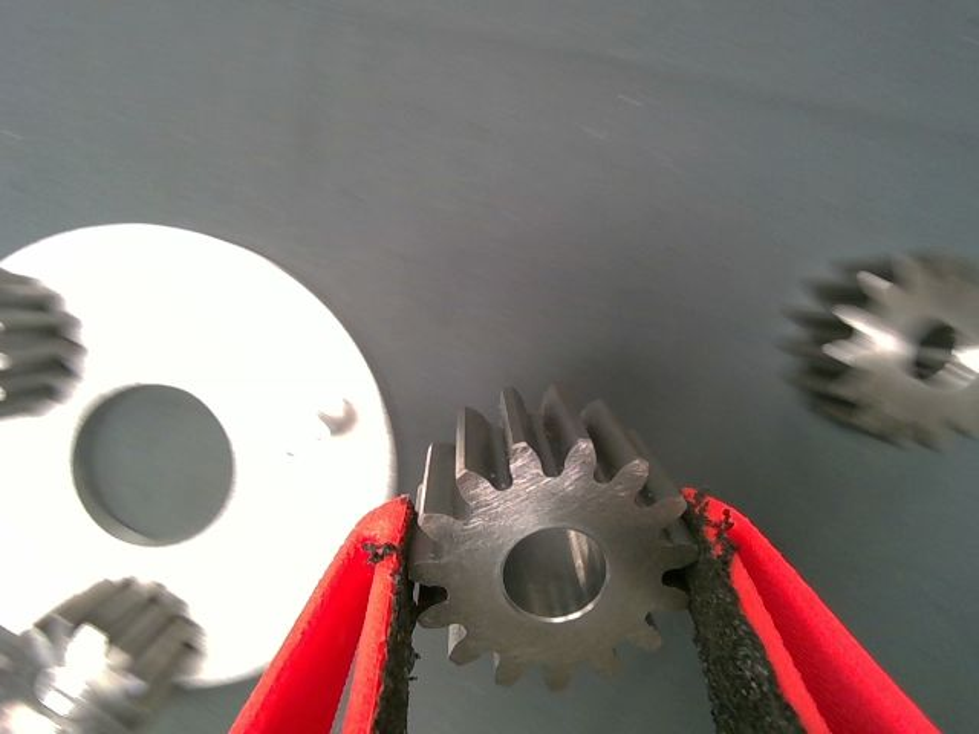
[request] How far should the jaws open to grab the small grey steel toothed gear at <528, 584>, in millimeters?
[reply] 39
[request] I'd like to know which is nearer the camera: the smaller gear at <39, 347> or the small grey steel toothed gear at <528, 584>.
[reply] small grey steel toothed gear
